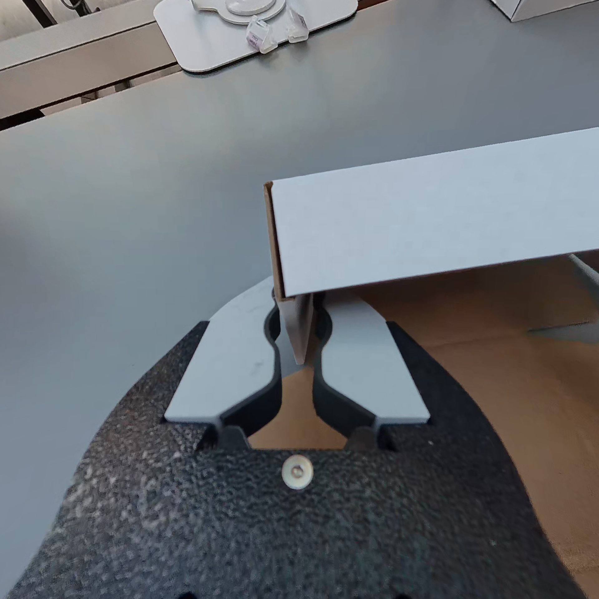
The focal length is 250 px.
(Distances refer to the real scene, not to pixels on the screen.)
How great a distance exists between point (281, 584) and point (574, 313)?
23.8cm

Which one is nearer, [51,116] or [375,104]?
[375,104]

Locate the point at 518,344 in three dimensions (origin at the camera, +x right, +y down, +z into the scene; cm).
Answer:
(14.7, 3.0, 16.9)

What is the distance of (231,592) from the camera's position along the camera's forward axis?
0.036 m

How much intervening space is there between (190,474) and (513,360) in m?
0.200

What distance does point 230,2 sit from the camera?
305 mm

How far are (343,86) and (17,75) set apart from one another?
390mm

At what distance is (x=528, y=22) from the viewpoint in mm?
274

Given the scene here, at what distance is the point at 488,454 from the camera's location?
0.182ft

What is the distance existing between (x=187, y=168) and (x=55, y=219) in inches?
4.99

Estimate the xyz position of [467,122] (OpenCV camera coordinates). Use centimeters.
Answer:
(15.7, -16.5, 23.5)

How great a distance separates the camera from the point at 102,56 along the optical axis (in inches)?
12.01

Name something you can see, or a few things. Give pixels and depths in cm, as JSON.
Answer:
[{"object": "grey table", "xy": [162, 210], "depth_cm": 22.5}, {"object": "white tray", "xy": [207, 48], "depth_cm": 29.0}, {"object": "box", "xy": [434, 220], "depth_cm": 8.5}]

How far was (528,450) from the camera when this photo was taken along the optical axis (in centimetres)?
14.9

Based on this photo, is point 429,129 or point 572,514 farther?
point 429,129

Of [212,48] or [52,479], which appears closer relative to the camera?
[52,479]

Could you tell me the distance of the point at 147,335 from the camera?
7.41 inches

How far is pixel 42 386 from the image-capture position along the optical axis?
0.591 ft
